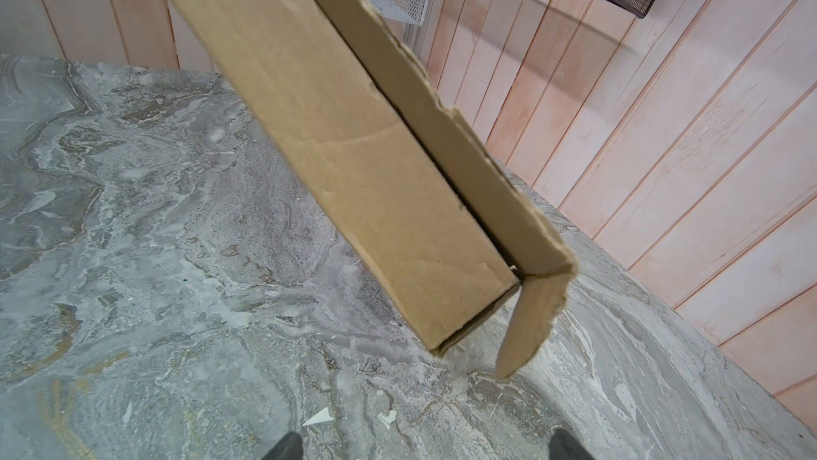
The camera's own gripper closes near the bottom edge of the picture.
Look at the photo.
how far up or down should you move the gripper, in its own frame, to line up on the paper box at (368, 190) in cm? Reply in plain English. According to the wrist camera, the paper box at (368, 190) sits relative to the claw's center line at 5.7 centimetres up.
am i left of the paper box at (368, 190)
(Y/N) N
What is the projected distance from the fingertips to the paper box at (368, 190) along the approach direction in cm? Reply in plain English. The forward offset of the paper box at (368, 190) from the gripper's fingertips along the gripper's axis is 6.2 centimetres.
